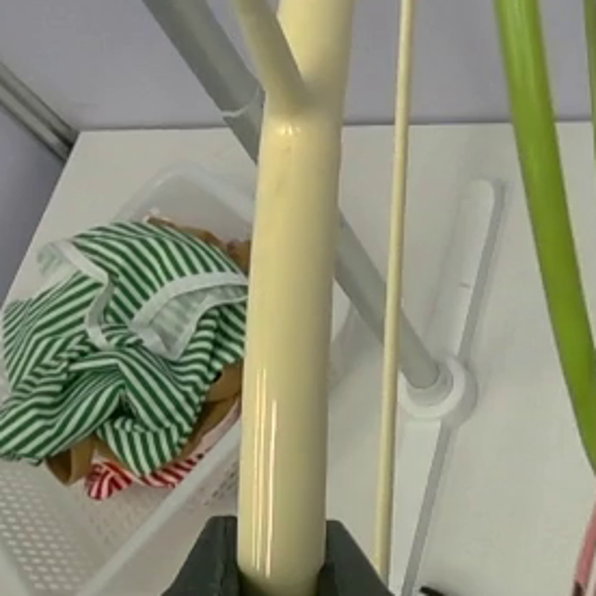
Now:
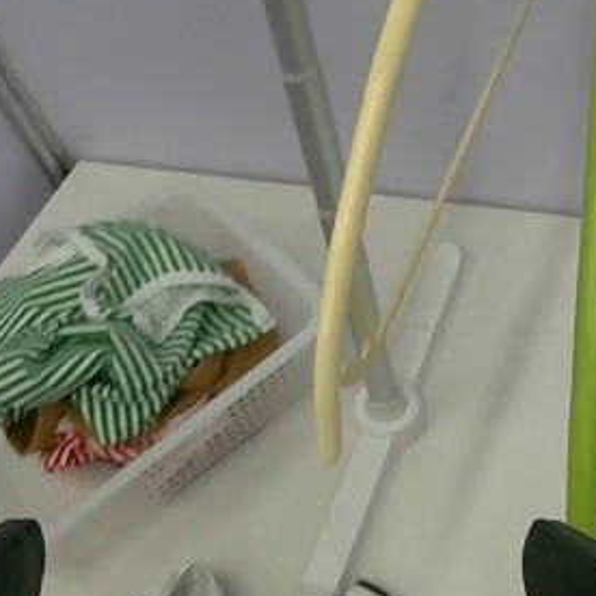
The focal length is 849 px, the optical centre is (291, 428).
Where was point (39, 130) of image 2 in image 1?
[35, 111]
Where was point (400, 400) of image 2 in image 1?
[445, 378]
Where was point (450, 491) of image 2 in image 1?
[511, 473]
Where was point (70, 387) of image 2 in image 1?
[91, 427]
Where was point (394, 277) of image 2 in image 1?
[425, 225]
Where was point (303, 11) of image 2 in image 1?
[223, 40]
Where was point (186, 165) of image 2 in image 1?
[190, 121]
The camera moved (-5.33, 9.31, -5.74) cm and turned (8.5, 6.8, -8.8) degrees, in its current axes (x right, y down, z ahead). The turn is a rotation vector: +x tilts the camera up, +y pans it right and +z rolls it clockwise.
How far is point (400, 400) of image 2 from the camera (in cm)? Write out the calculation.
Match in image 1: (445, 378)
Lens distortion: small
Without the rotation = (445, 378) rotated by (-8.5, -6.8, 8.8) degrees = (339, 520)
Shift in y = 520 - 400 = 120 px
Pixels from centre = 520 - 428 = 92 px
Depth = (focal length * move down - pixels from centre * move ahead) / shift = (849 * 9.31 - 92 * (-5.74)) / 120 = (7904.19 - (-528.08)) / 120 = 8432.27 / 120 = 70.3 cm
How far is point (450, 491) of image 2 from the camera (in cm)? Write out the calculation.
Match in image 1: (511, 473)
Lens distortion: small
Without the rotation = (511, 473) rotated by (-8.5, -6.8, 8.8) degrees = (391, 624)
Shift in y = 624 - 491 = 133 px
Pixels from centre = 624 - 428 = 196 px
Depth = (focal length * move down - pixels from centre * move ahead) / shift = (849 * 9.31 - 196 * (-5.74)) / 133 = (7904.19 - (-1125.04)) / 133 = 9029.23 / 133 = 67.9 cm
